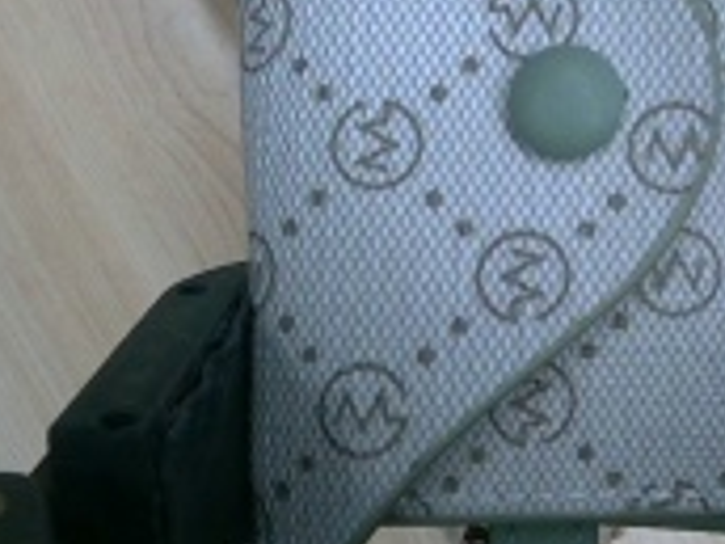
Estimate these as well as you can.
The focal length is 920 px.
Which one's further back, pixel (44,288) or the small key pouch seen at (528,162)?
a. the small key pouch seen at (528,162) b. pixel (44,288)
b
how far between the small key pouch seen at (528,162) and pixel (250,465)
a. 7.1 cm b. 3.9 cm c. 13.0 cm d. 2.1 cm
b
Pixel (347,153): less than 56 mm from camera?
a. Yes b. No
b
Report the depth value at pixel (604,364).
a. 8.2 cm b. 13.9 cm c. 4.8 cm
a
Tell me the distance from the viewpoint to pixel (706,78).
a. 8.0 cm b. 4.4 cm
a
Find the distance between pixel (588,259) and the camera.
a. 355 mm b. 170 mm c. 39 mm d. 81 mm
d
